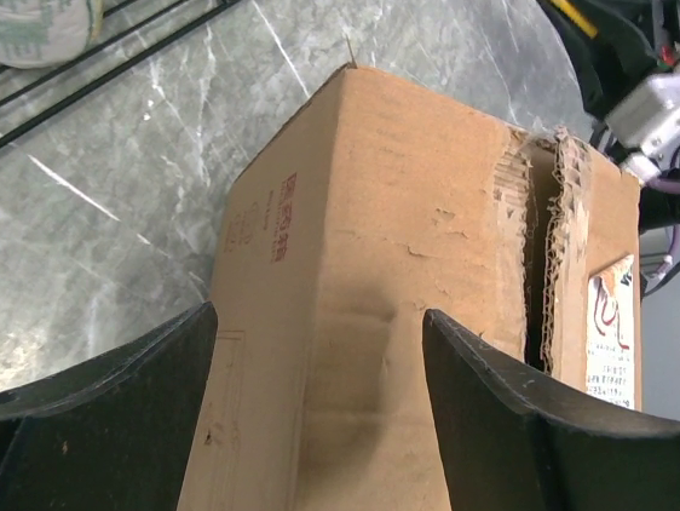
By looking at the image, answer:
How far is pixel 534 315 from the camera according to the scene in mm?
198

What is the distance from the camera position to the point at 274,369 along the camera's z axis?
17.9 centimetres

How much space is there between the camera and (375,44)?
16.80 inches

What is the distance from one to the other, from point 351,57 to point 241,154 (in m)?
0.140

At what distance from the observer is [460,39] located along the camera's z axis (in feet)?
1.577

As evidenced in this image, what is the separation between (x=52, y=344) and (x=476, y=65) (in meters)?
0.448

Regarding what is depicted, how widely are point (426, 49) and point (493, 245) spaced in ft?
1.069

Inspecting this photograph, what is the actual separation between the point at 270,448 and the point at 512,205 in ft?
0.453

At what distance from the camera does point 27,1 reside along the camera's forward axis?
0.742ft

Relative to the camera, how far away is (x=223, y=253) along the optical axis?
300 mm

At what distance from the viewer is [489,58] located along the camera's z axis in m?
0.498

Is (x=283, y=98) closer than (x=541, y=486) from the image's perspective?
No

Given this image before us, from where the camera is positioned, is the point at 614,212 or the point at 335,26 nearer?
the point at 614,212

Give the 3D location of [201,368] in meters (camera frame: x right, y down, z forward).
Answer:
(-0.040, 0.033, 0.136)

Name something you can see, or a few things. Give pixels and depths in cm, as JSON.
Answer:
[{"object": "box", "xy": [410, 271], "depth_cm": 17.4}, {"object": "label", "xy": [610, 332], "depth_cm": 21.7}]

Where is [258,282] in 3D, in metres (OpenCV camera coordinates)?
(-0.038, 0.013, 0.219)

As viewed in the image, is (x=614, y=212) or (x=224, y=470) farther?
(x=614, y=212)

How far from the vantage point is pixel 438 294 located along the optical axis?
7.02 inches
